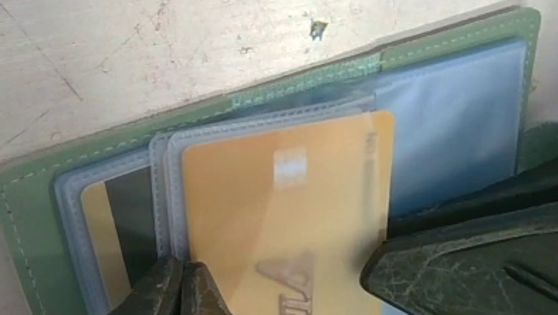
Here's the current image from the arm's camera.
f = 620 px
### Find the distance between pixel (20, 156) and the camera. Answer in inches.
4.9

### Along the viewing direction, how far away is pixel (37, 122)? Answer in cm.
12.3

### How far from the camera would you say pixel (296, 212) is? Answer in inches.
6.2

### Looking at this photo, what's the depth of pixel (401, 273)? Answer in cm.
16.3

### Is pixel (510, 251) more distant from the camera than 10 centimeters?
Yes.

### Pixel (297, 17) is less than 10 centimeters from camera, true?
No.

